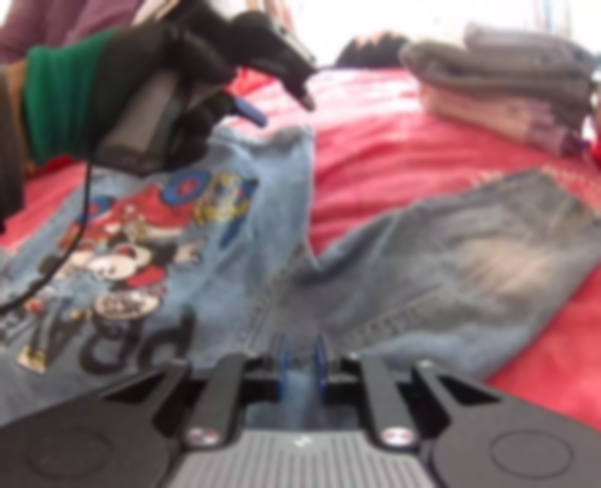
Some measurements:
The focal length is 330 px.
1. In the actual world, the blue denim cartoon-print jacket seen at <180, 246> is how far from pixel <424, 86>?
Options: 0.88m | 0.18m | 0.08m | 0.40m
0.40m
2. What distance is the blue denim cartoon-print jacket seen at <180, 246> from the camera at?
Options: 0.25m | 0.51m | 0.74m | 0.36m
0.25m
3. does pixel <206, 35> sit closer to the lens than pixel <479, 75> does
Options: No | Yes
Yes
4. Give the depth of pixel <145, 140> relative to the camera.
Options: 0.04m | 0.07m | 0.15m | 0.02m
0.15m
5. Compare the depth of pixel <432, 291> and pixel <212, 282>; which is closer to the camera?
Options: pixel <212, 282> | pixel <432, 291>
pixel <432, 291>
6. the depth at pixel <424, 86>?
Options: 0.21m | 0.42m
0.42m
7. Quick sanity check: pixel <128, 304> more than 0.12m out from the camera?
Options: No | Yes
Yes
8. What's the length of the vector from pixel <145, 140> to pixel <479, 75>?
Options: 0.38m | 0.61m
0.38m
